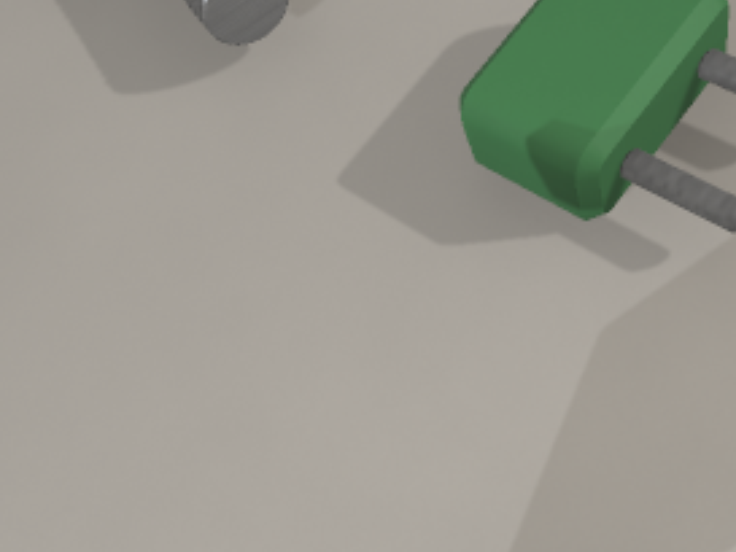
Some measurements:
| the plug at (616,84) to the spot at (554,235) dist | 0.9 inches. |
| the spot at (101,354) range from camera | 5.7 inches. |
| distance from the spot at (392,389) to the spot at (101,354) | 1.9 inches. |
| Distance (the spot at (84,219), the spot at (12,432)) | 1.5 inches. |
